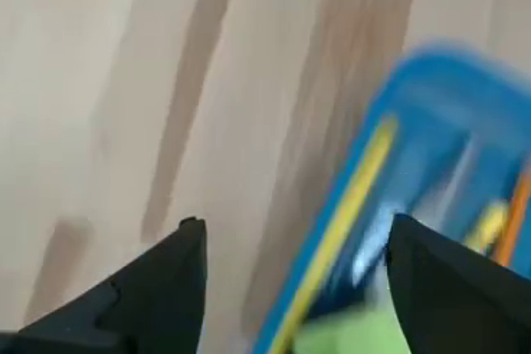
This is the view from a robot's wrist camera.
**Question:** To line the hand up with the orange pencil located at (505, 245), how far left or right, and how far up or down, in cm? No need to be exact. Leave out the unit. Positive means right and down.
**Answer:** (10, 6)

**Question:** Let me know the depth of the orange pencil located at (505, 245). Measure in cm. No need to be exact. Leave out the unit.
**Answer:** 21

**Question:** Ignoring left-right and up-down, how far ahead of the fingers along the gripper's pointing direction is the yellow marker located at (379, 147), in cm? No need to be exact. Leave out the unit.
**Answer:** 10

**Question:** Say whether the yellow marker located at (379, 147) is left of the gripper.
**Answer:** no

